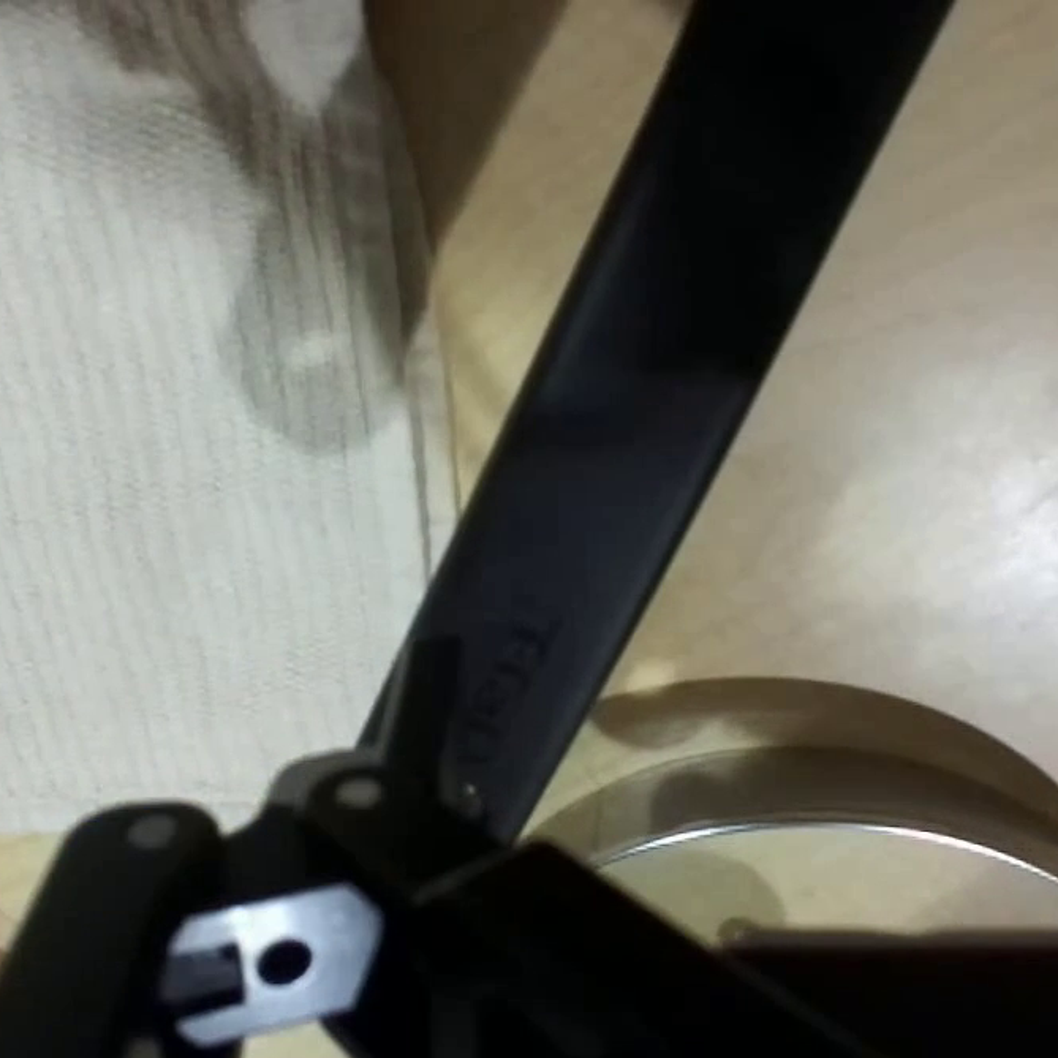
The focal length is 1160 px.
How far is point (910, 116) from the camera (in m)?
0.214
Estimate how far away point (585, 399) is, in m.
0.181
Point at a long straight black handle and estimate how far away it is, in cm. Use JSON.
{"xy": [786, 76], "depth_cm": 16.0}
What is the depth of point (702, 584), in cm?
26.5
